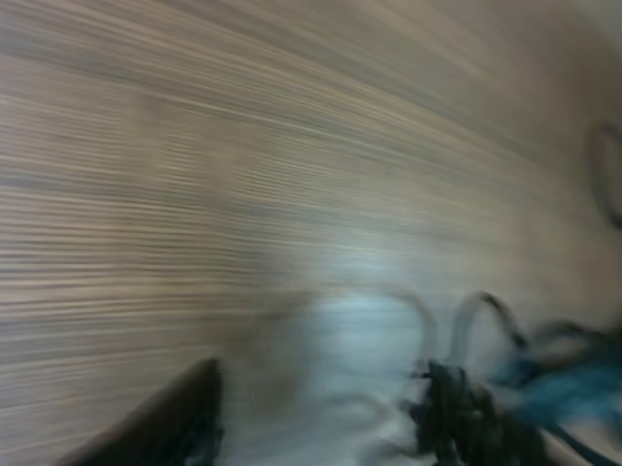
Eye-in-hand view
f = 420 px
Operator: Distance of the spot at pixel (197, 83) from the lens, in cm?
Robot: 21.3
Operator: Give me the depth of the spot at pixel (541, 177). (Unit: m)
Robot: 0.437
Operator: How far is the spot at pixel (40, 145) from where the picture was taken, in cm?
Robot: 17.3
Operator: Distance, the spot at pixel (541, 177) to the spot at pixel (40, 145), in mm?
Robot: 443
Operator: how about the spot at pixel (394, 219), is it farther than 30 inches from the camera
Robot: Nope
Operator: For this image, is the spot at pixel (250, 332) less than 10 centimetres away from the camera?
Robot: Nope
